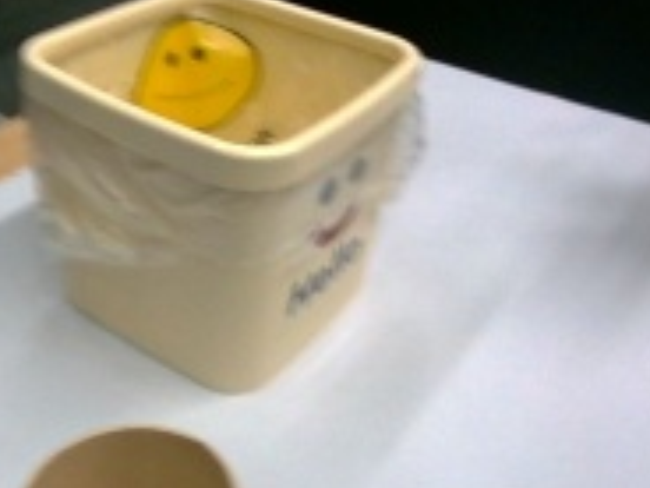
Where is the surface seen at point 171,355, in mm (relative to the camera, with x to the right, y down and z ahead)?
(-81, 58, 398)

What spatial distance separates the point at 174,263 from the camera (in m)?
0.35

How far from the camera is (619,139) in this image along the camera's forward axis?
67.2 cm

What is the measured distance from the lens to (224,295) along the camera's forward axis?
35.4cm

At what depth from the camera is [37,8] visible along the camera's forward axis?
8.515ft

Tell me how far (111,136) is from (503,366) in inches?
9.68

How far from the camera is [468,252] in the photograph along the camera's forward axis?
1.698 feet

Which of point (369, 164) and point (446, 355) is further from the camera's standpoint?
point (446, 355)

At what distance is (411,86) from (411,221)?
164mm

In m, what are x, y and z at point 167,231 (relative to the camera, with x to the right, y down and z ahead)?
(-0.072, -0.006, 0.342)

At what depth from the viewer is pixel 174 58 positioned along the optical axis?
1.490 feet

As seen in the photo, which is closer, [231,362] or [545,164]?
[231,362]

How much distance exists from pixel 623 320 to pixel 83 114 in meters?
0.34

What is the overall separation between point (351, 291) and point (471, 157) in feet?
0.72

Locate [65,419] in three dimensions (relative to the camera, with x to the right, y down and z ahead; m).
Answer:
(-0.128, 0.086, 0.368)

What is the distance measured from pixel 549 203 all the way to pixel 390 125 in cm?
23.1

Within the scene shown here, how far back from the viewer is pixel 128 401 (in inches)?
15.03

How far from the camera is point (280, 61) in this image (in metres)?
0.45

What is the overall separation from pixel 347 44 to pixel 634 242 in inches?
10.04

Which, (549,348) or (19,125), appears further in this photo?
(19,125)

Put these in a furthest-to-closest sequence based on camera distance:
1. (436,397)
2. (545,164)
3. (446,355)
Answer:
(545,164)
(446,355)
(436,397)

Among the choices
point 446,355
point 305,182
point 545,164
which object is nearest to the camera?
point 305,182

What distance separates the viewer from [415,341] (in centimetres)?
44.5
